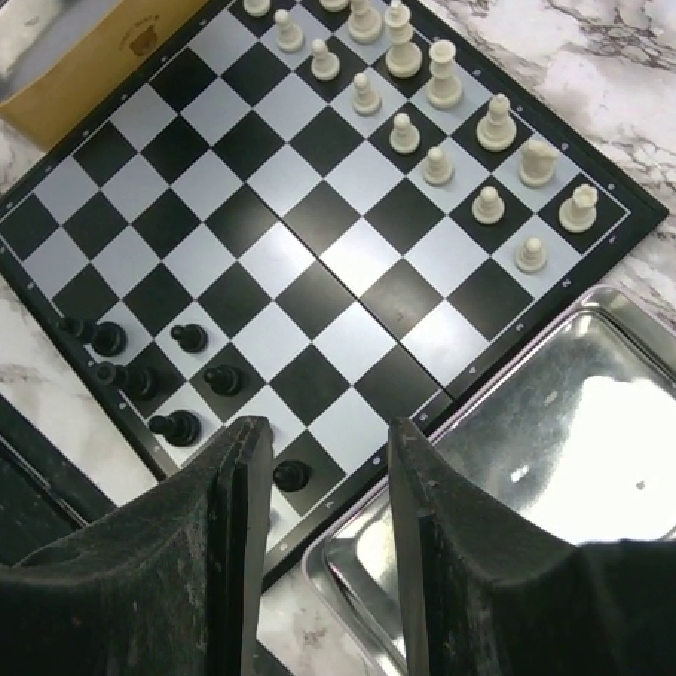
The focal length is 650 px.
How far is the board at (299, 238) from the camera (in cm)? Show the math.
Actual span ~ 28.0 cm
Edges: (110, 414), (490, 62)
Span in the image = sqrt((490 - 110)**2 + (414 - 62)**2) = 518 px
Distance from the camera = focal length * actual span / span in the image = 650 * 28.0 / 518 = 35.1 cm
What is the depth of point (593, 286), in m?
0.32
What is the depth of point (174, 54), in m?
0.39
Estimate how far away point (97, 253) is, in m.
0.37
